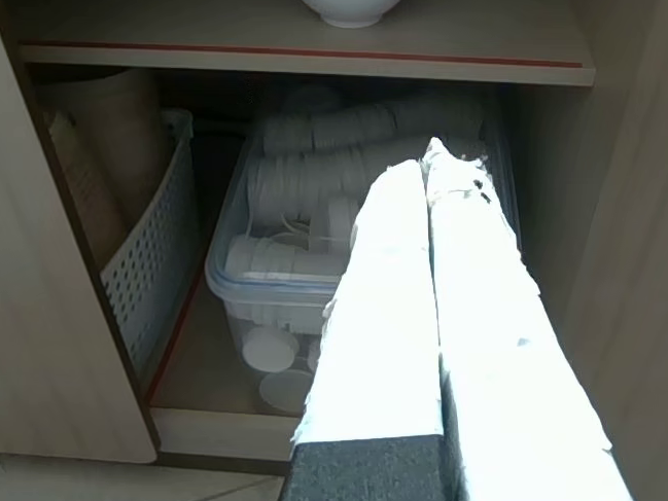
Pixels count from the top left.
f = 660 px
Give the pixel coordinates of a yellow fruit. not in this picture
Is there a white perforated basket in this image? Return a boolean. true
